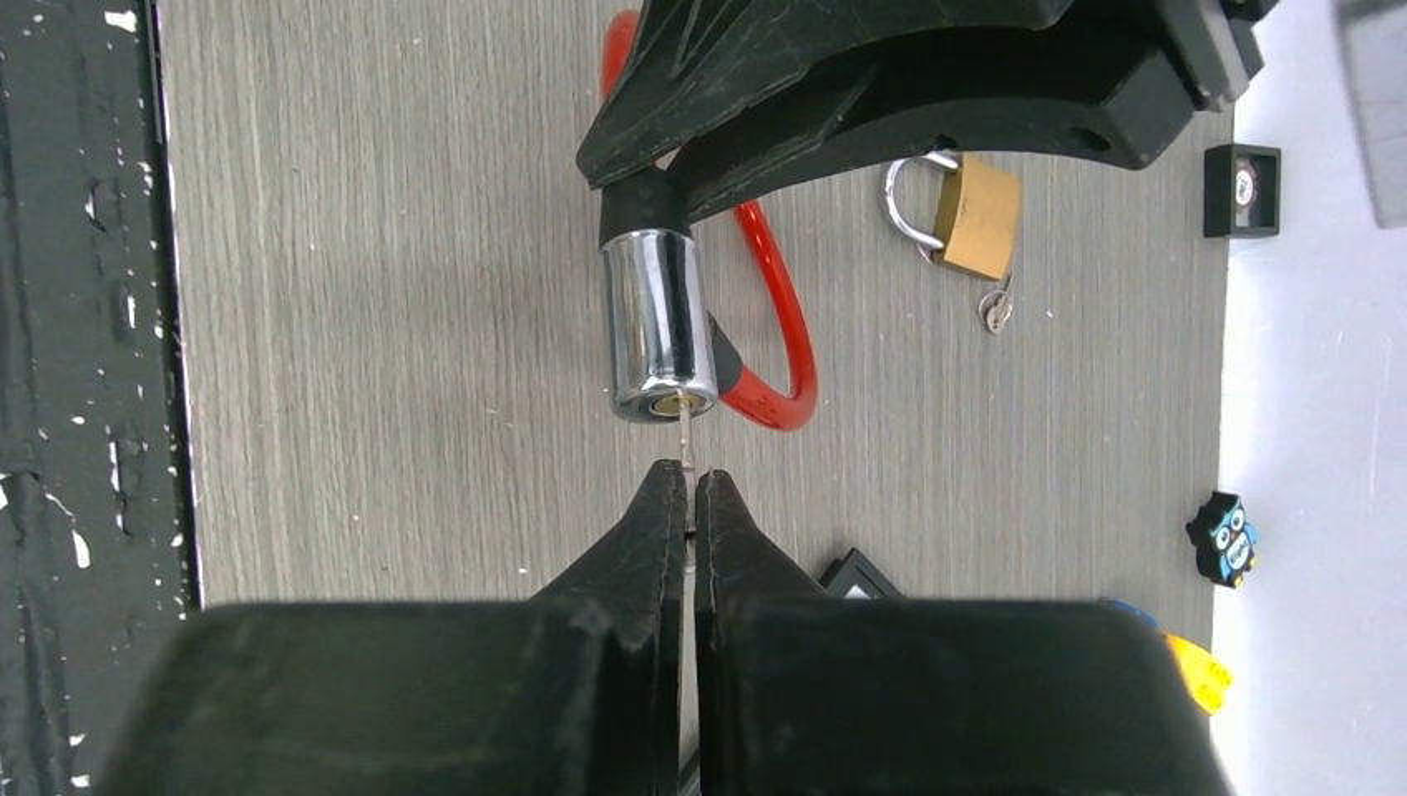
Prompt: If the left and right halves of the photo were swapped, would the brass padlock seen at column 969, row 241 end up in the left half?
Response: Yes.

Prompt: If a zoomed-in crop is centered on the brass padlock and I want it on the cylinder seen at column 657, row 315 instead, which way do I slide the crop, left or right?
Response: Left.

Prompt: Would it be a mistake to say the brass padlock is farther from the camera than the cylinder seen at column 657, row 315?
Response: No.

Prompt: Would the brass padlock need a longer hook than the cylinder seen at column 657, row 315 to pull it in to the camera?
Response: Yes.

